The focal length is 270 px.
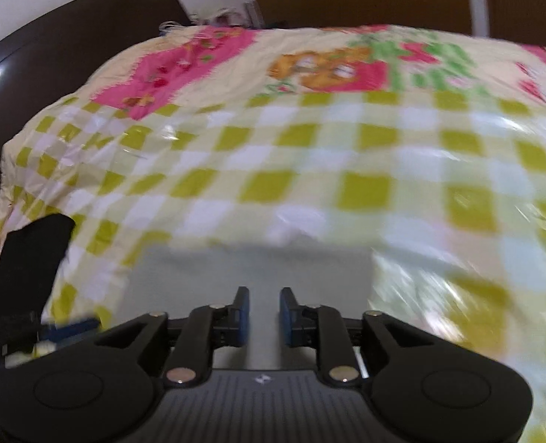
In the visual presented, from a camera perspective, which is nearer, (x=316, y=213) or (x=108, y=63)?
(x=316, y=213)

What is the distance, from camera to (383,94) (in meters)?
0.398

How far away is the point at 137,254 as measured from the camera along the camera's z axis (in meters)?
0.304

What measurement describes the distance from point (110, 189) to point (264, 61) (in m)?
0.596

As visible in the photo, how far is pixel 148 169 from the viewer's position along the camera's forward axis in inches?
17.61

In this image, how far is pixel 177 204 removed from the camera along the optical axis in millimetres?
347

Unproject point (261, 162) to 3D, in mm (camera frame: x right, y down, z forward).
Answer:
(-14, -78, 358)

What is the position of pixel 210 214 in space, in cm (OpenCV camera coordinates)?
(-7.1, -0.8, 31.1)

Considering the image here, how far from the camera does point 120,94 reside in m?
0.686

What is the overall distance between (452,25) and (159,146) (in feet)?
7.122

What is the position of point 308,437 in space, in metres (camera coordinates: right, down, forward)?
(0.007, 0.038, 0.038)

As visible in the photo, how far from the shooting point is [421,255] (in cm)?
20.5

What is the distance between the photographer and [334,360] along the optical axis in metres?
0.061

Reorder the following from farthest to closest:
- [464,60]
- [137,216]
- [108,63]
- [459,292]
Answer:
[108,63] > [464,60] > [137,216] > [459,292]

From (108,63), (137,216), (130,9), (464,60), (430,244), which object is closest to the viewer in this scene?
(430,244)

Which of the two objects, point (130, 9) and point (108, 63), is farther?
point (130, 9)

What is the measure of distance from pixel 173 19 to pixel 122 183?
47.53 inches

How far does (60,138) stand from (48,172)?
10.2 centimetres

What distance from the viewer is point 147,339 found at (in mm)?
66

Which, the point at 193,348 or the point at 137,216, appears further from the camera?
the point at 137,216

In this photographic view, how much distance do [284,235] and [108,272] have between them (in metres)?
0.227

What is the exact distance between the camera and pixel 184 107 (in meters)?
0.563

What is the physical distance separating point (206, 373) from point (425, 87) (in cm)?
50.1
